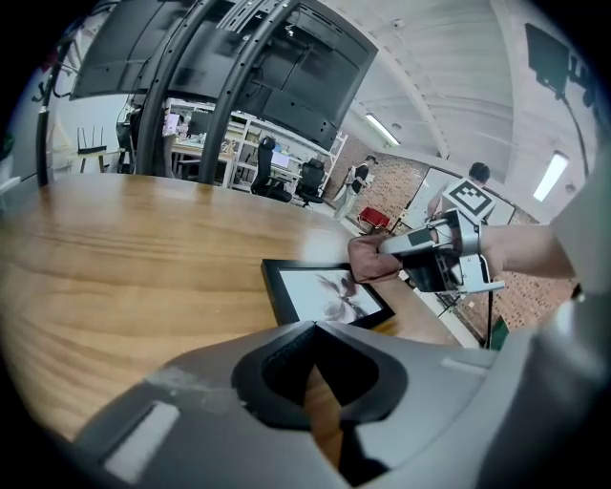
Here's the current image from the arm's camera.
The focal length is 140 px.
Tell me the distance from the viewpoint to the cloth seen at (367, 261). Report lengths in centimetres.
Approximately 20.5 cm.

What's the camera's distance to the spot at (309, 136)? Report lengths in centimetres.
Approximately 48.4 cm.

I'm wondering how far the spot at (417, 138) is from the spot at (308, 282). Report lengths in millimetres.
Approximately 3924 mm.

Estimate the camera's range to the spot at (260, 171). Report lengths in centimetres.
Approximately 169.5 cm.

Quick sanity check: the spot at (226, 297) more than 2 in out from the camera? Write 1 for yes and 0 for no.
1

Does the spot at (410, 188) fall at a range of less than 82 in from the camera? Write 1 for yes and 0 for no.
0

